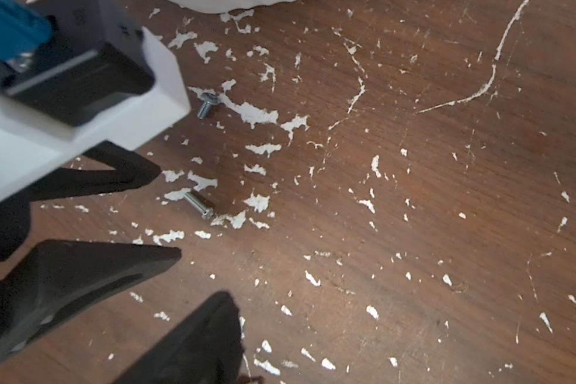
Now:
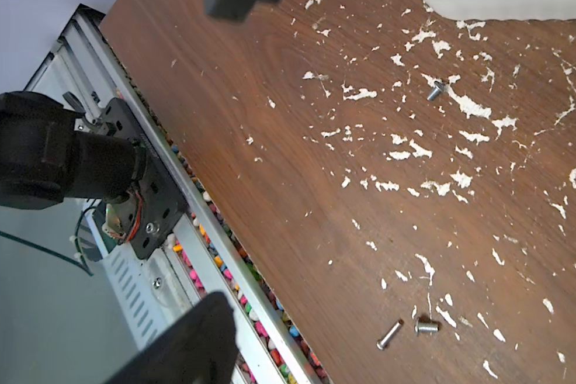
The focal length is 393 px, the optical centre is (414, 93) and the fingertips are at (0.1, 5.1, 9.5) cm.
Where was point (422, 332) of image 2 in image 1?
out of view
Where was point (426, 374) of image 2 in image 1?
out of view
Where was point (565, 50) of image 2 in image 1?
[345, 27]
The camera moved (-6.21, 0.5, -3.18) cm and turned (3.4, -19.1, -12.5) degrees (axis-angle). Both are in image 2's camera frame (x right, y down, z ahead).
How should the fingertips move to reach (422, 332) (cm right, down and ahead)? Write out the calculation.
Same point in image 1: out of view, so can't triangulate
Estimated depth ≈ 28.0 cm
Right of the camera ≈ 0.6 cm
Down from the camera ≈ 15.9 cm
Offset = (right, down, depth) − fingertips = (0.6, 15.9, 28.0) − (0.1, 5.1, 9.5) = (0.5, 10.8, 18.5) cm
If I closed now, would that point be between the fingertips? no
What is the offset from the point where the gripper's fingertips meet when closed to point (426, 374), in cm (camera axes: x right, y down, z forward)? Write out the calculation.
Same point in image 1: out of view, so can't triangulate
Estimated depth ≈ 27.2 cm
Right of the camera ≈ 0.8 cm
Down from the camera ≈ 18.2 cm
Offset = (right, down, depth) − fingertips = (0.8, 18.2, 27.2) − (0.1, 5.1, 9.5) = (0.7, 13.1, 17.7) cm
If I closed now, would that point be between the fingertips? no
